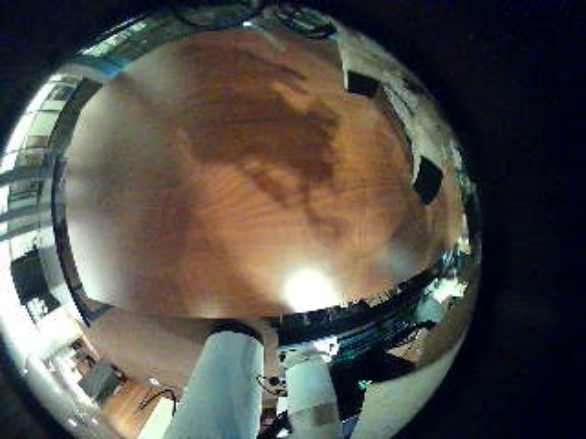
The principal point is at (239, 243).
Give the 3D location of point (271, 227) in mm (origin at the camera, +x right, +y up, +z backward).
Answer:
(32, 15, -130)

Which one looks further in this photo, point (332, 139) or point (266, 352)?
point (266, 352)

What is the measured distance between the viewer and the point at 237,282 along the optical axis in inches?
5.82

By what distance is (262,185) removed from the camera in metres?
0.123

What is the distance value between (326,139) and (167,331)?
1.731m

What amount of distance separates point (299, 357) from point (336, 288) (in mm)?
197

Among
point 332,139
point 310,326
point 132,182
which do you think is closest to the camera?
point 332,139

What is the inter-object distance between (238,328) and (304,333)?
97.5 centimetres

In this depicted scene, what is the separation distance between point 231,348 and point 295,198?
104.2cm

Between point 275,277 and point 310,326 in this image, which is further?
point 310,326

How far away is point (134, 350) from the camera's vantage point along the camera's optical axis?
1.070 metres

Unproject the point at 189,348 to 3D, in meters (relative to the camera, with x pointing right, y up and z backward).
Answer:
(-0.531, -1.143, -1.203)

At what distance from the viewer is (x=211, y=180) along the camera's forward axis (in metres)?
0.128

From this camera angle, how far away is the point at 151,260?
0.520 feet

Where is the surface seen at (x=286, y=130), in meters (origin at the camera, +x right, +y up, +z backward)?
(0.048, 0.112, -0.107)

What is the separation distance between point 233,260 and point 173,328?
1474 mm

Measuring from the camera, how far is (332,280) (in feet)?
0.435

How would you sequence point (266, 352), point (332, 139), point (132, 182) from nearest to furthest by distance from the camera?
point (332, 139)
point (132, 182)
point (266, 352)

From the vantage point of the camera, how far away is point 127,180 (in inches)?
5.52

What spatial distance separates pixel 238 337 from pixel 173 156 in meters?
1.151

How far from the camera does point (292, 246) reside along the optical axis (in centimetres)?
13.1

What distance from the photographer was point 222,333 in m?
0.967

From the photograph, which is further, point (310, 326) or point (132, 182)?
point (310, 326)
